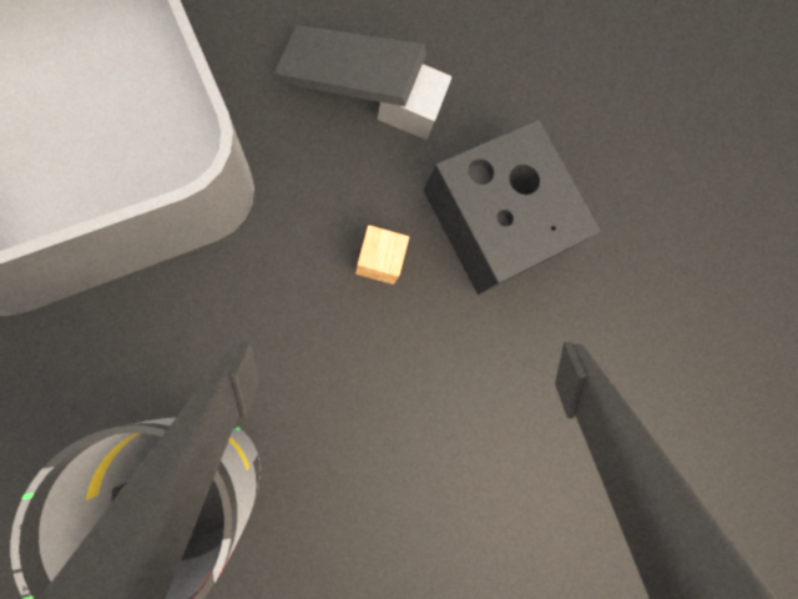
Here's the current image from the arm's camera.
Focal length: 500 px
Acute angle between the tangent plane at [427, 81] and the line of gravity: 90 deg
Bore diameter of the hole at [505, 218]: 0.013 m
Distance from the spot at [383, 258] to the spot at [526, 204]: 0.115 m
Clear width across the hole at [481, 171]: 0.020 m
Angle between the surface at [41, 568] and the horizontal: 90 deg
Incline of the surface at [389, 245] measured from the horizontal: 0 deg
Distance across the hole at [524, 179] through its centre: 0.024 m
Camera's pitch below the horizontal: 78 deg
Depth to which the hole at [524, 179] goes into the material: 0.031 m
